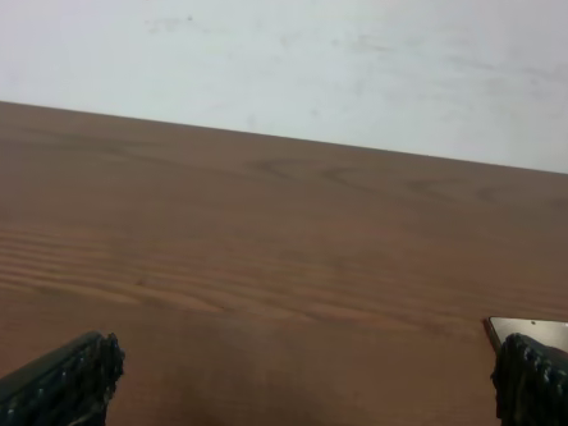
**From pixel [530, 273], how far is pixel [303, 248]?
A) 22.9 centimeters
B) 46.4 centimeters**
A

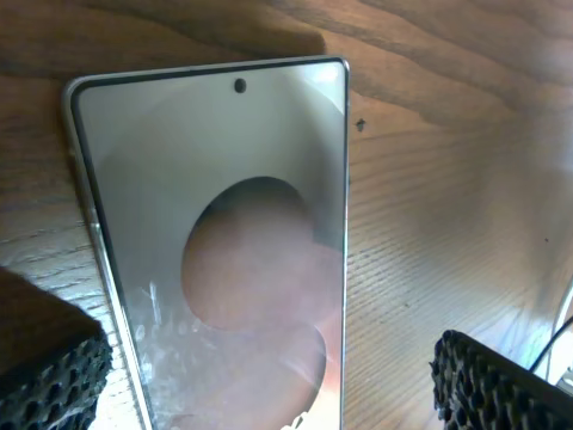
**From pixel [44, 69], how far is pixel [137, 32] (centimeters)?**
2.0 centimeters

